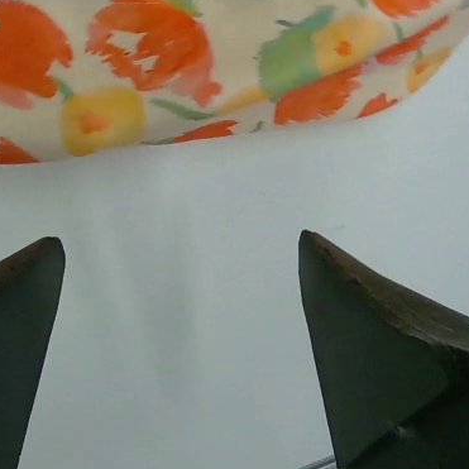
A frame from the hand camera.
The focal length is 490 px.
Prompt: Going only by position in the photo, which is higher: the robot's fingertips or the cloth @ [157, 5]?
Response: The cloth @ [157, 5].

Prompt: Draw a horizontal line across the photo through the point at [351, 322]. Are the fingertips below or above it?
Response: Above.

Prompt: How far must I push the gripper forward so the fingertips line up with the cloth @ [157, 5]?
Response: 7.0 centimeters.

